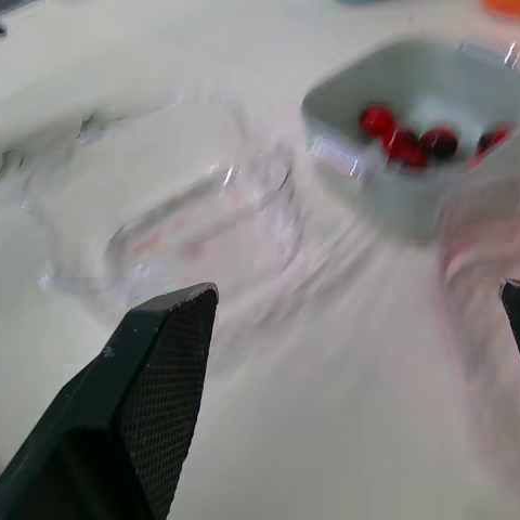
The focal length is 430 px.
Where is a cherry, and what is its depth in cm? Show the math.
Pixel: (377, 119)
Edge pixels: (363, 130), (389, 110)
Size in the image = sqrt((389 - 363)**2 + (130 - 110)**2) = 33 px
Physical size ~ 2.7 cm
Distance from the camera = focal length * physical size / size in the image = 430 * 2.7 / 33 = 35.2 cm
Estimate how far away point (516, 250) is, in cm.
27.6
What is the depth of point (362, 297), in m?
0.27
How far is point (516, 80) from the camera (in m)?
0.30
